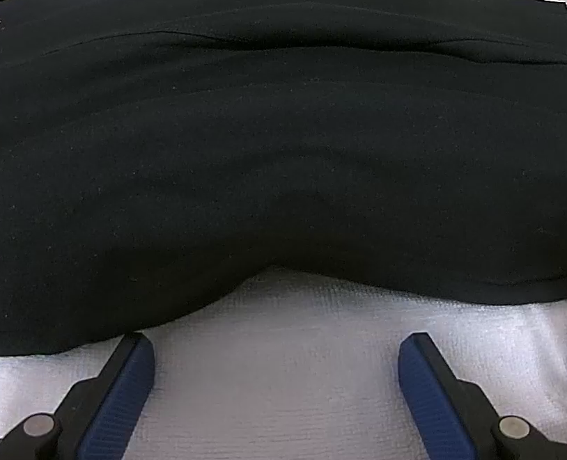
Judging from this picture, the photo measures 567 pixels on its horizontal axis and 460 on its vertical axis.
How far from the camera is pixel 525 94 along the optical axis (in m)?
0.21

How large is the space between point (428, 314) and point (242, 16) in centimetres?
19.1

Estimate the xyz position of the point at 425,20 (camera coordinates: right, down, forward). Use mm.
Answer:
(92, -134, 240)

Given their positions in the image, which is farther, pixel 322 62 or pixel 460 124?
pixel 322 62

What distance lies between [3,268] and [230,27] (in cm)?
17.3

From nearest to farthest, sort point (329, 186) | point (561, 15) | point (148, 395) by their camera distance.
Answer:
point (148, 395), point (329, 186), point (561, 15)

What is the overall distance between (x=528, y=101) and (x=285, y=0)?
169 mm

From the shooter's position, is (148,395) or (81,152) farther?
(81,152)

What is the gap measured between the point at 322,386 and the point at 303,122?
4.11 inches

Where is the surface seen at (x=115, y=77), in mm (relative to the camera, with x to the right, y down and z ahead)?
(-87, -80, 202)

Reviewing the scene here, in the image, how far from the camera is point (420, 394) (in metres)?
0.10

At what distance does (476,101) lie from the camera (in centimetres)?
18.1

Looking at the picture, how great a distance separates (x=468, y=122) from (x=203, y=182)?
0.385 feet

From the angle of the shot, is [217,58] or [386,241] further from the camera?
[217,58]

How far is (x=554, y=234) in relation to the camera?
14.5 centimetres

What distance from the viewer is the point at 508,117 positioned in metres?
0.18

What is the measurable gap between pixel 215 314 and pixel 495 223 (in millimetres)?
106

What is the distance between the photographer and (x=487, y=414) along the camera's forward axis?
77 mm

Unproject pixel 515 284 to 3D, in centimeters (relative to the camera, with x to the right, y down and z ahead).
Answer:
(7.9, 1.8, 13.0)

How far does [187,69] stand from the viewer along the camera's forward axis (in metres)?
0.21

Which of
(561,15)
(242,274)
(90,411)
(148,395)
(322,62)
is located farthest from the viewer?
(561,15)

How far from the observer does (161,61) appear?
21.1 cm

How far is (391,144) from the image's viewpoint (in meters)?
0.17
